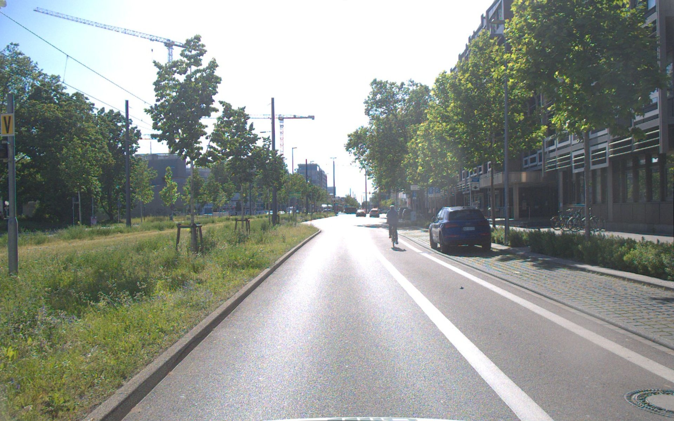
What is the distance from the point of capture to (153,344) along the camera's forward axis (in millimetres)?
6307

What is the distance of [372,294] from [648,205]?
19.6 metres

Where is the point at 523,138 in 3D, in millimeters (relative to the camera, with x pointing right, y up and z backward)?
(7701, 2774, -24123)

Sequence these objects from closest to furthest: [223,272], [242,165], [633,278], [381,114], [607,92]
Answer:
[633,278], [223,272], [607,92], [242,165], [381,114]

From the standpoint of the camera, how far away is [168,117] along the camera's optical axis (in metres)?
15.7

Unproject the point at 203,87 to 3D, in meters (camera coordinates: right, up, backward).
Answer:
(-3.88, 3.21, -15.87)

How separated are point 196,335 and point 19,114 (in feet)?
21.4

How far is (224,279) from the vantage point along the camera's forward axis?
12.4 metres

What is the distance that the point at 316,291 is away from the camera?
37.1ft

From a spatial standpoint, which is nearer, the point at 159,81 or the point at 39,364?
the point at 39,364

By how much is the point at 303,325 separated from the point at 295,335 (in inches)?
27.3

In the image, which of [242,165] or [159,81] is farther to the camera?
[242,165]

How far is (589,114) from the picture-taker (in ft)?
50.0

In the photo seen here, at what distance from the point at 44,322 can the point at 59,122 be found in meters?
59.5

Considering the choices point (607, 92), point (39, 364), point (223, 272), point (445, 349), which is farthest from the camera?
point (607, 92)

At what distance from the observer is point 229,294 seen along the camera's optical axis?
33.4 feet

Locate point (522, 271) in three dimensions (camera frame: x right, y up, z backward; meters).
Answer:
(4.62, -1.57, -14.56)

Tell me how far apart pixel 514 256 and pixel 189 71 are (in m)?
11.8

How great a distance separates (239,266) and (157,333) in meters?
7.40

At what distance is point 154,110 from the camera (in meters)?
15.8

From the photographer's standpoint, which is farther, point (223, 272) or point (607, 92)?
point (607, 92)

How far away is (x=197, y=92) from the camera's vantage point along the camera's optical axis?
16.6 meters

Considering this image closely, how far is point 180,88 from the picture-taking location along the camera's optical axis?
15.7 meters
